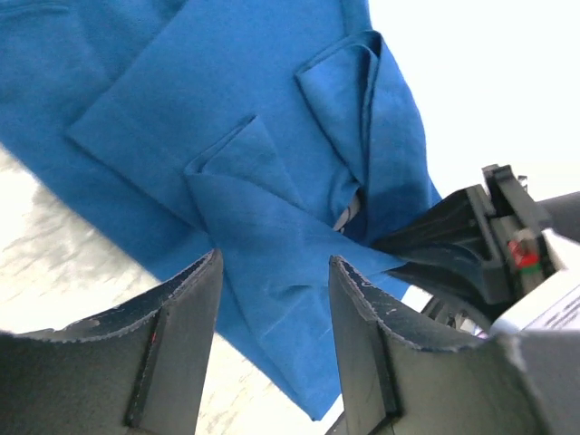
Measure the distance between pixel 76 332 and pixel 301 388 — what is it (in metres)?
0.25

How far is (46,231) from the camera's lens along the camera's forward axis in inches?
6.41

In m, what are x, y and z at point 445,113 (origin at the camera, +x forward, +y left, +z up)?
(0.405, -0.180, 0.122)

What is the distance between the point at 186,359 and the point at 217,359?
14.9 cm

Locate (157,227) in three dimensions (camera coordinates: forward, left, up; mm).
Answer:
(193, 71, -4)

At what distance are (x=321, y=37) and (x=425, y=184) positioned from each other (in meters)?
0.13

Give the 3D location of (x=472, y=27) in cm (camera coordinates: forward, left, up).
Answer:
(42.4, -22.2, 23.2)

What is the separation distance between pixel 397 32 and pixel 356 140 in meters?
0.14

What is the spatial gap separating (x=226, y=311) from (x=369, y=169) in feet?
0.47

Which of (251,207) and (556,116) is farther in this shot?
(556,116)

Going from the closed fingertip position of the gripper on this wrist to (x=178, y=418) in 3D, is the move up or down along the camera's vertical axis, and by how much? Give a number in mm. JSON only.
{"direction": "down", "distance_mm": 35}

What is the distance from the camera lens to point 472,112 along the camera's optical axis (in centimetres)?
45.4

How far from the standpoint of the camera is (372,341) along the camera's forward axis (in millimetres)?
71

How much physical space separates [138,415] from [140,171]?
13.3 centimetres

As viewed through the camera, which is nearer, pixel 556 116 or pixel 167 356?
pixel 167 356

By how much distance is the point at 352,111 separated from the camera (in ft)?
0.85

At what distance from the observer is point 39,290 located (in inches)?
6.46

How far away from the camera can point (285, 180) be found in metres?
0.23

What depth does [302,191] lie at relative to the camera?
0.25 meters

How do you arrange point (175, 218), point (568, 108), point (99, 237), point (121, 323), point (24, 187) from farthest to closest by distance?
point (568, 108)
point (175, 218)
point (99, 237)
point (24, 187)
point (121, 323)

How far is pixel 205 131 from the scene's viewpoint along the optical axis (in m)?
0.20

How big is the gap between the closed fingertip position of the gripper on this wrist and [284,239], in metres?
0.06

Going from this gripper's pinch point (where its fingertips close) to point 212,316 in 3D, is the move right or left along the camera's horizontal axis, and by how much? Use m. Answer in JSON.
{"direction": "left", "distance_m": 0.022}

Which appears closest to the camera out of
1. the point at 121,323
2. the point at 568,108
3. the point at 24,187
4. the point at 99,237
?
the point at 121,323

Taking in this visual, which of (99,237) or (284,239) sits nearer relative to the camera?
(99,237)

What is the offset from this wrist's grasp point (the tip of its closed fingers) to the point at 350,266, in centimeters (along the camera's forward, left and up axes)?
(-2.1, -2.8, 0.1)

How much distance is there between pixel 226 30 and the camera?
0.650 feet
